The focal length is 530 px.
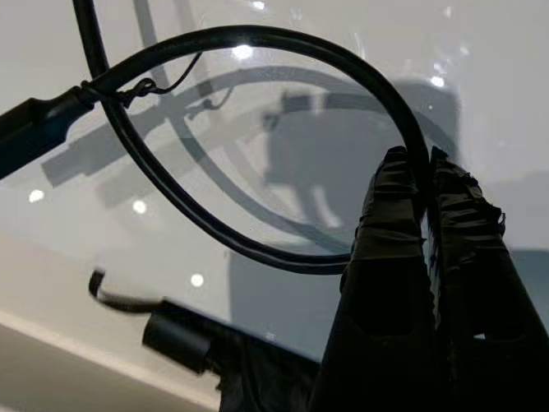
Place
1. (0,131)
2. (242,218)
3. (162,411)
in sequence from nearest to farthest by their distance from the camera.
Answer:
1. (0,131)
2. (242,218)
3. (162,411)

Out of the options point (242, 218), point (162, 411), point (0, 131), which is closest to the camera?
point (0, 131)

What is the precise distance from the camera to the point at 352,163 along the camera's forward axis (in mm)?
176

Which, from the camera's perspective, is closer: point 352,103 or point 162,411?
point 352,103

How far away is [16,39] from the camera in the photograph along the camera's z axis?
198mm

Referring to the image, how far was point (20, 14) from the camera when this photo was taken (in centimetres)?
19.6

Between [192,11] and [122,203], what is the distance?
69mm

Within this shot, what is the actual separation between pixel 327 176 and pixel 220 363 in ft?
0.486

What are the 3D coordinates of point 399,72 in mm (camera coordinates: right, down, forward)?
(41, -44, 169)

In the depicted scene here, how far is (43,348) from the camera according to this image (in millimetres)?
348

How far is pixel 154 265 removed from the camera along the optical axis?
0.635 feet

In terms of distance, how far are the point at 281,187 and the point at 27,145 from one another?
2.90 inches

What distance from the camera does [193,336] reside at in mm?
288

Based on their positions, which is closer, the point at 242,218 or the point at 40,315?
the point at 242,218

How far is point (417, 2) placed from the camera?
0.165 m

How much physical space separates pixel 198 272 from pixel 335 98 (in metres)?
0.076

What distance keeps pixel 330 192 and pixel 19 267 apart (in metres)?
0.245

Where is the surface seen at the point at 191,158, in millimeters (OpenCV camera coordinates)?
(-28, -16, 188)

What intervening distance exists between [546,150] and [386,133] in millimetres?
53

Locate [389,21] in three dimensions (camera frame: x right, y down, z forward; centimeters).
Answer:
(3.7, -6.0, 16.8)

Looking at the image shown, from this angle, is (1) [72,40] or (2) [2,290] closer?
(1) [72,40]

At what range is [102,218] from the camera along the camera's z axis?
19.6 cm

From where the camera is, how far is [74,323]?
34.9 centimetres
